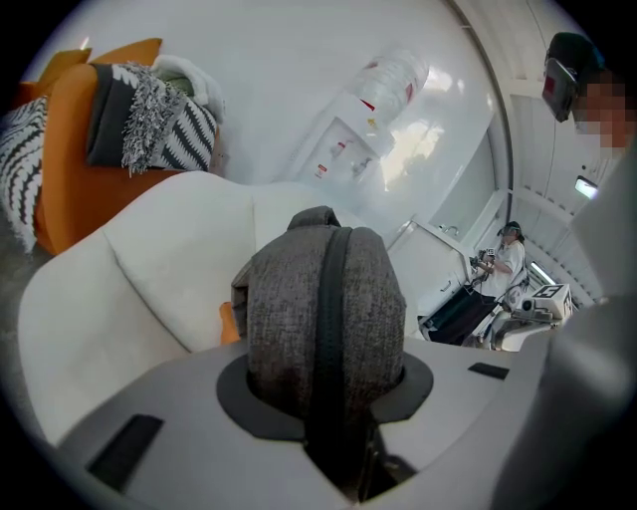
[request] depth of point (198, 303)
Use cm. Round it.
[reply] 15 cm
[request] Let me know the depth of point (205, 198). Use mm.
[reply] 191 mm
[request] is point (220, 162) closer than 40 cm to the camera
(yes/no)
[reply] no
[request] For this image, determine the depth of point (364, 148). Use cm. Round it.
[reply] 45 cm
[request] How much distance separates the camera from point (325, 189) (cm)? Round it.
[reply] 52 cm
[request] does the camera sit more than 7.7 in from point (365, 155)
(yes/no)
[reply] yes
